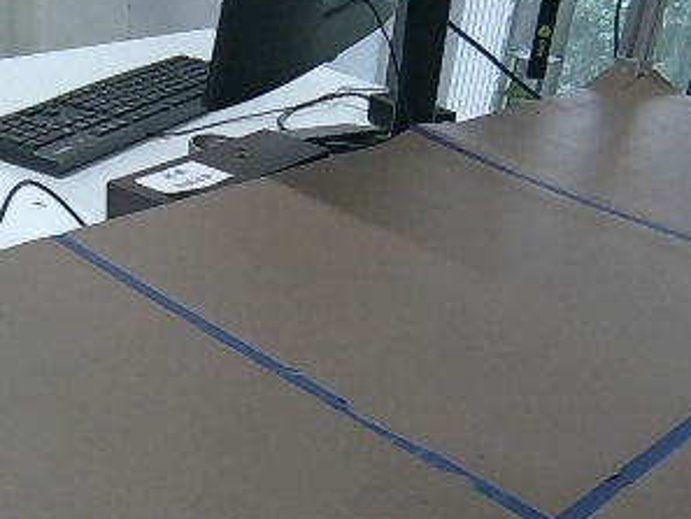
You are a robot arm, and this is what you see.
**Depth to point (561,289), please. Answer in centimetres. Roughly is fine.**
~75 centimetres

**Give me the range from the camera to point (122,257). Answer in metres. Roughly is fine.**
~0.71 metres

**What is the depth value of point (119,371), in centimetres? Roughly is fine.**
~58 centimetres

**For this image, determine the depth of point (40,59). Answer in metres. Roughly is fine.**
~1.47 metres

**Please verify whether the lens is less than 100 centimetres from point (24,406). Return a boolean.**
True

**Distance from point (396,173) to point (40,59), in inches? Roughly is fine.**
~29 inches

